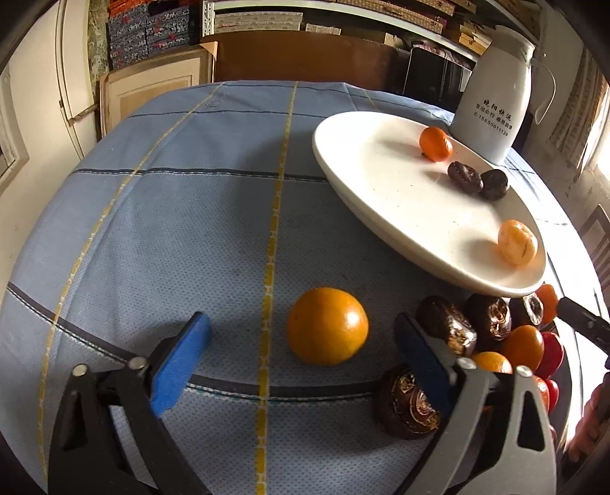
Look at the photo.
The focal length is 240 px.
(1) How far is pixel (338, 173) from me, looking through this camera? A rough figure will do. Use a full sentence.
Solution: The distance from the camera to pixel (338, 173) comes out to 14cm.
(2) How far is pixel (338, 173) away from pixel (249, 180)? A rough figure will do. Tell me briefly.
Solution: The distance separating pixel (338, 173) and pixel (249, 180) is roughly 9cm.
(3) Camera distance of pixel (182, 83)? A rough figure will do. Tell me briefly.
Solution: The depth of pixel (182, 83) is 74cm.
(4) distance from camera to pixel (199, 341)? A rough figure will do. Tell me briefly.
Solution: From the viewpoint of this photo, pixel (199, 341) is 10cm away.
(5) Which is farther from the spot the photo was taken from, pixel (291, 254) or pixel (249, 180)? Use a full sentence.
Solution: In this photo, of pixel (291, 254) and pixel (249, 180), the more distant one is pixel (249, 180).
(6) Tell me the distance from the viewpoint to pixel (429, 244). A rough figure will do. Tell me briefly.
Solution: Pixel (429, 244) has a depth from the camera of 15cm.
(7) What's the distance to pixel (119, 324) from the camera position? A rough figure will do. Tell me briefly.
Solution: Along the camera's viewing axis, pixel (119, 324) is 10cm out.
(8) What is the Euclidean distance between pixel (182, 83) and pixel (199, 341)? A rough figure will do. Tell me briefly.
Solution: Taking depth into account, pixel (182, 83) and pixel (199, 341) are 112cm apart.
